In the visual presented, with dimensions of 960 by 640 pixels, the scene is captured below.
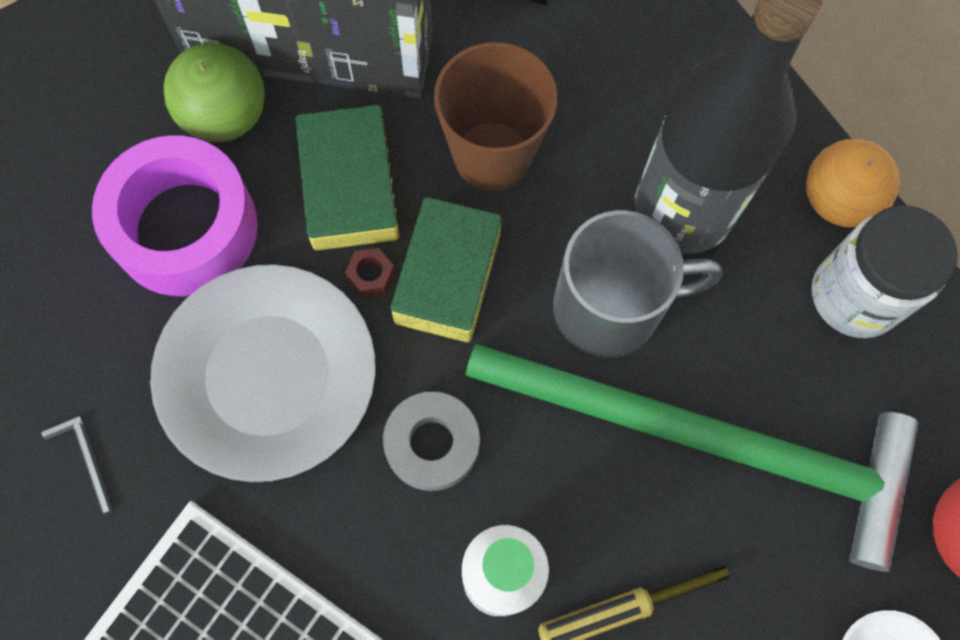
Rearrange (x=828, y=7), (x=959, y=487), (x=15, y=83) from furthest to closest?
(x=828, y=7) → (x=15, y=83) → (x=959, y=487)

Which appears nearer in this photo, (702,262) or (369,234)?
(702,262)

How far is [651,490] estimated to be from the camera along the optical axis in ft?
2.392

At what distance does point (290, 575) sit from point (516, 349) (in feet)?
0.761

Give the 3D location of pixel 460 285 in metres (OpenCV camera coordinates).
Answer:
(-0.014, -0.025, 0.736)

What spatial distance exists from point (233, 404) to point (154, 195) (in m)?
0.185

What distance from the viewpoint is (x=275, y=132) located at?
81.1 centimetres

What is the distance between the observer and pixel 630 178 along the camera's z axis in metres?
0.803

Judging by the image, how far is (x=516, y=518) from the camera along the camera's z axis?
722 millimetres

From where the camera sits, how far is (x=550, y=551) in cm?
71.5

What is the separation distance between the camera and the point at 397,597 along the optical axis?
705 millimetres

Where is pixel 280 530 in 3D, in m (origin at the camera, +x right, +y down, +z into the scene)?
(-0.143, 0.151, 0.717)

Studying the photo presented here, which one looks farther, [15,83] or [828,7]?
[828,7]

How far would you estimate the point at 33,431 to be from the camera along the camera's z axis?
2.416ft

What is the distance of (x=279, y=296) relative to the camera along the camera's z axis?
758 millimetres

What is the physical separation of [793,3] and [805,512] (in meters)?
0.382

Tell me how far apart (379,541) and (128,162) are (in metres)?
0.339

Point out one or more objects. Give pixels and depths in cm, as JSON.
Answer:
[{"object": "sponge", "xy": [446, 269], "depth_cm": 73.9}, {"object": "hammer", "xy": [736, 444], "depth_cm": 71.5}]
